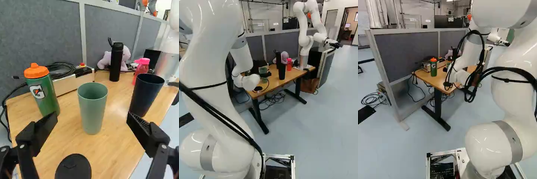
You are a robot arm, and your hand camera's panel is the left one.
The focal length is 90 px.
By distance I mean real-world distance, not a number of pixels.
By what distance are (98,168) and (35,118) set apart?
0.301 metres

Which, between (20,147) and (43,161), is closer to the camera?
(20,147)

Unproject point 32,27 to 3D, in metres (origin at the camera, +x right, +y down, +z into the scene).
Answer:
(-0.289, -0.313, 0.467)

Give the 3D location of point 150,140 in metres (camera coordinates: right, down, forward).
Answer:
(0.076, 0.064, 0.106)

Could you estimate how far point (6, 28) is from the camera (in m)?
0.410

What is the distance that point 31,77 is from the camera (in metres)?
0.265

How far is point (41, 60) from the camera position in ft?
1.808

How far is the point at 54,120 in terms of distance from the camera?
0.168 metres

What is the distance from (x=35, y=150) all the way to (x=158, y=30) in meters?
2.225

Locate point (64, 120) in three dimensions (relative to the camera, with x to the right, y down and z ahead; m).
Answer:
(-0.101, 0.128, 0.359)

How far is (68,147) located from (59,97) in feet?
0.886

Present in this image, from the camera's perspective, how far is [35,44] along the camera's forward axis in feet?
1.653

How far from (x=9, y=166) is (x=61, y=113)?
0.295 meters

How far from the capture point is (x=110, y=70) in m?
0.630

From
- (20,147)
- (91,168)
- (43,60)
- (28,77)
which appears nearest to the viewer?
(20,147)

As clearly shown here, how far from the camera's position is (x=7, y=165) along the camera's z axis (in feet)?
0.314

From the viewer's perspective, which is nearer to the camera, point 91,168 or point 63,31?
point 91,168

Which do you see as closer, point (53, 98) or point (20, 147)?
point (20, 147)

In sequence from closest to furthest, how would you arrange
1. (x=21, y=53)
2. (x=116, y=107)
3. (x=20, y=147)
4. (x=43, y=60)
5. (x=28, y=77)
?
(x=20, y=147) < (x=28, y=77) < (x=116, y=107) < (x=21, y=53) < (x=43, y=60)

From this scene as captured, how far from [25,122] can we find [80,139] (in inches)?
9.39

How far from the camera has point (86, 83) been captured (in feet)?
0.936

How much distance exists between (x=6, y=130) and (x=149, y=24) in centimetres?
193.5

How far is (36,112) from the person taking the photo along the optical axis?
0.401 metres
